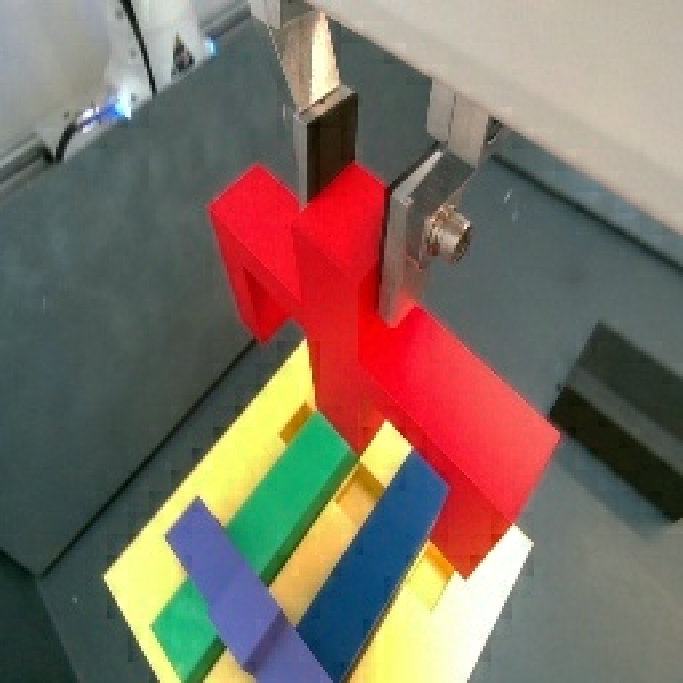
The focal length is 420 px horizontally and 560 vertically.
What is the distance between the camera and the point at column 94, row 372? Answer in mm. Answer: Approx. 382 millimeters
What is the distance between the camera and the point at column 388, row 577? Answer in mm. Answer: Approx. 280 millimeters
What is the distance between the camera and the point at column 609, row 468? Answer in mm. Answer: Approx. 382 millimeters
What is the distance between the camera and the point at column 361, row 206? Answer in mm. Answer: Approx. 146 millimeters
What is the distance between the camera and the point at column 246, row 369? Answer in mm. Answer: Approx. 456 millimeters
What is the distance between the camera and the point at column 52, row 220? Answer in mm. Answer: Approx. 360 millimeters
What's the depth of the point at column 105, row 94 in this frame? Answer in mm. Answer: Approx. 731 millimeters
